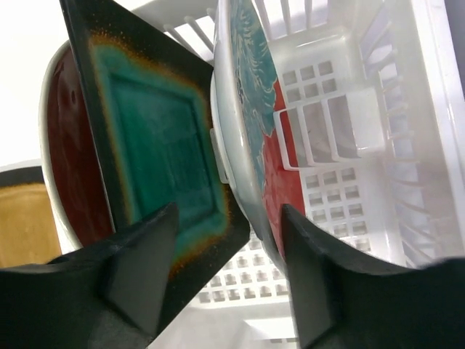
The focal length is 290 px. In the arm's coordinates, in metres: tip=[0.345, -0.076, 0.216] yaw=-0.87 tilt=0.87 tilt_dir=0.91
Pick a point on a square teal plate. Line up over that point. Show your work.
Square teal plate: pixel (152, 139)
Going straight down, the gripper lands at: (273, 185)
Offset right in the image ≈ -0.076 m
Offset up in the image ≈ 0.043 m
Image right, in the arm's axes = (cos(yaw), sin(yaw)) = (cos(-0.87), sin(-0.87)) = (0.645, -0.764)
Image up, in the arm's axes = (-sin(yaw), cos(yaw)) = (0.764, 0.645)
Move = offset right * image right + offset up * image up = -0.076 * (0.645, -0.764) + 0.043 * (0.764, 0.645) = (-0.016, 0.086) m
Goal = tip + move = (0.345, -0.076) + (-0.016, 0.086) = (0.329, 0.010) m
Distance to move = sqrt((-0.016)^2 + 0.086^2) = 0.087 m
Lined up before the move (within 0.02 m)? 0.087 >= 0.02, so no
